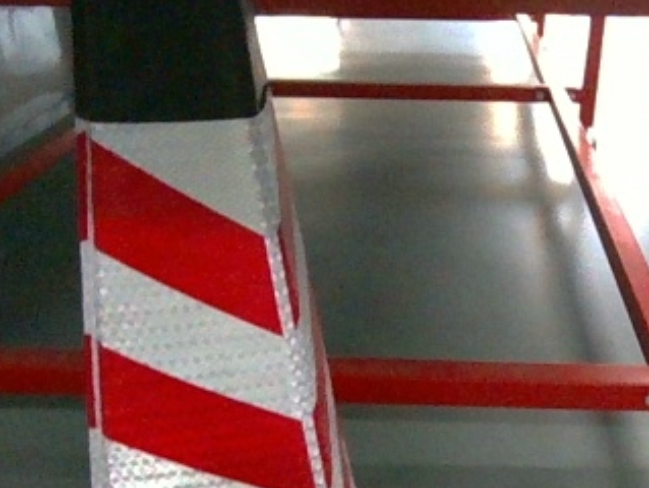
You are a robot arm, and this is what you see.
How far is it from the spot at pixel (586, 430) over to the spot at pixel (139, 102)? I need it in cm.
About 75.6cm.
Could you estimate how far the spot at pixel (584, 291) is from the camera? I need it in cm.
Looks like 134.1cm.
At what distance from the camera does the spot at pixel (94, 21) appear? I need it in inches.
Somewhere near 19.1in.
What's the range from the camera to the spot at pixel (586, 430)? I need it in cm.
The camera is 101.6cm from the spot at pixel (586, 430).
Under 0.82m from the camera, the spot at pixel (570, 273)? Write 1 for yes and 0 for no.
0
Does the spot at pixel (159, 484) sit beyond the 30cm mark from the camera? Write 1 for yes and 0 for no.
1
